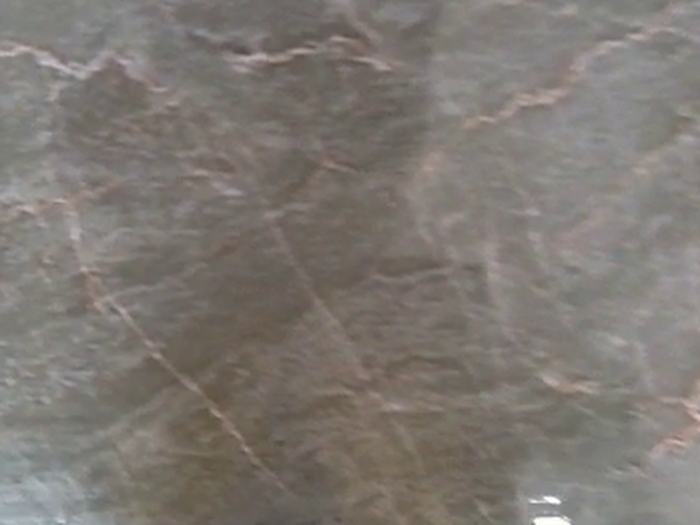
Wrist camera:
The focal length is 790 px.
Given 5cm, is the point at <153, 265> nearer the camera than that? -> No
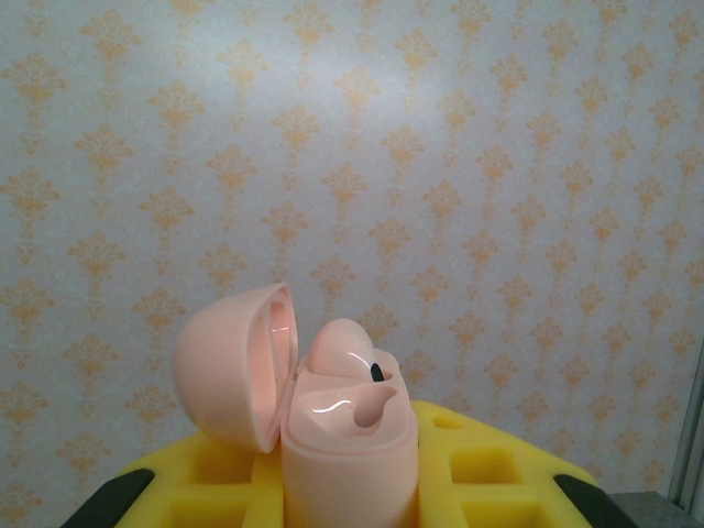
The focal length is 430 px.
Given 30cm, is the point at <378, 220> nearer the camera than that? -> No
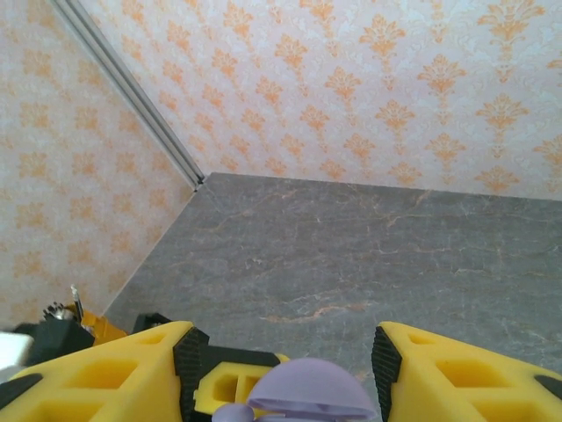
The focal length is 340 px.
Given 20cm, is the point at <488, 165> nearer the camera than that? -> No
